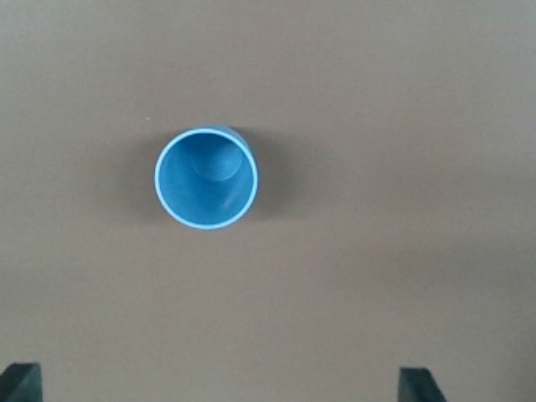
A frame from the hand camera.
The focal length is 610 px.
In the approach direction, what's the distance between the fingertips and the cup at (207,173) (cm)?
About 40.3 cm, forward only.
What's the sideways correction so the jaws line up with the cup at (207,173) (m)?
That's 0.039 m to the left.
